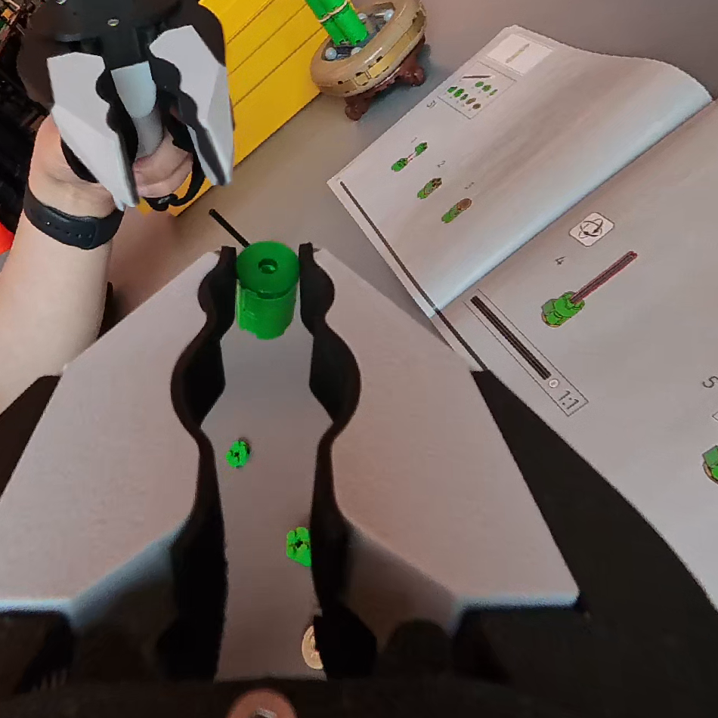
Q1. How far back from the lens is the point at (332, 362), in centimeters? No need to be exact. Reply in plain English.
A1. From the viewpoint of this photo, the point at (332, 362) is 10 centimetres away.

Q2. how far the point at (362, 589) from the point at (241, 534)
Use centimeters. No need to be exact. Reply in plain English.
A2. The actual distance between the point at (362, 589) and the point at (241, 534) is close to 28 centimetres.

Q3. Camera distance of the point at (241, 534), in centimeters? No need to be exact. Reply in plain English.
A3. The distance from the camera to the point at (241, 534) is 34 centimetres.

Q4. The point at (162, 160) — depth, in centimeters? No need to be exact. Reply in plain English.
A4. From where the picture was taken, the point at (162, 160) is about 32 centimetres away.

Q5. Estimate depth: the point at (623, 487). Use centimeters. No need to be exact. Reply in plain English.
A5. The distance from the camera to the point at (623, 487) is 25 centimetres.

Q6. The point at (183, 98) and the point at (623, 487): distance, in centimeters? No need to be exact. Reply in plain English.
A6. A straight line from the point at (183, 98) to the point at (623, 487) would be 23 centimetres long.

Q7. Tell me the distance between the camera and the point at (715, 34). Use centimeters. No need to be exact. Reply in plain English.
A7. The point at (715, 34) is at a depth of 35 centimetres.

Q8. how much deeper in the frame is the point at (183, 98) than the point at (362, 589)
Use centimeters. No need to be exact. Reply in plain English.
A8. The offset in depth of the point at (183, 98) relative to the point at (362, 589) is 17 centimetres.

